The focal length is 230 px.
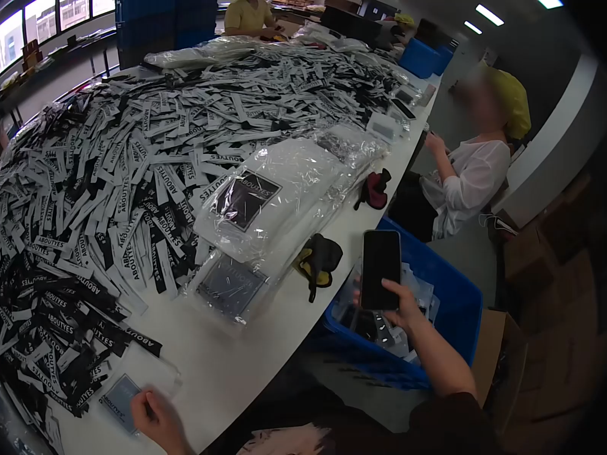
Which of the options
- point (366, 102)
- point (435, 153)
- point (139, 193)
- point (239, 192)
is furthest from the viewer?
point (366, 102)

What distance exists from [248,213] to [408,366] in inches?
25.51

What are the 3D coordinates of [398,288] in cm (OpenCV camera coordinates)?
(17.4, 10.9, 38.7)

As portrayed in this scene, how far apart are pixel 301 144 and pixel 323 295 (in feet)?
0.987

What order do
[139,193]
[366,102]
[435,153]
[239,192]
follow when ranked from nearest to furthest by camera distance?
[239,192]
[139,193]
[435,153]
[366,102]

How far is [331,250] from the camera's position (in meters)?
0.486

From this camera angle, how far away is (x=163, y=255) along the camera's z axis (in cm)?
38.3

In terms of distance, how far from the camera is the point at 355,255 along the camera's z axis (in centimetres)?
52.5

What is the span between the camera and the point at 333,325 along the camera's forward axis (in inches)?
21.33

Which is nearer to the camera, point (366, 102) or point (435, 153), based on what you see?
point (435, 153)

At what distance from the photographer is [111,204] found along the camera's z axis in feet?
1.282

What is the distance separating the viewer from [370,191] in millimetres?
619

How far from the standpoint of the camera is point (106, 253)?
354 millimetres

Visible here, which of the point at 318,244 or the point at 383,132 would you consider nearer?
the point at 318,244

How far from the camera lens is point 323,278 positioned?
459 millimetres

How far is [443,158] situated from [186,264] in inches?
34.81

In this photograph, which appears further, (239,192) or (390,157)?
(390,157)

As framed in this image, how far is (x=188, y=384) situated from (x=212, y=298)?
6.58 inches

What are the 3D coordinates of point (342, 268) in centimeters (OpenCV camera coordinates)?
(8.4, 8.8, 49.1)

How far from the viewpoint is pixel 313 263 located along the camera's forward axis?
1.415ft

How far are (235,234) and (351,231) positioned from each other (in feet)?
0.955

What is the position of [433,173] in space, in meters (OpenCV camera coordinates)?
(0.543, -0.220, 0.838)

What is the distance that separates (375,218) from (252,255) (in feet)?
1.277
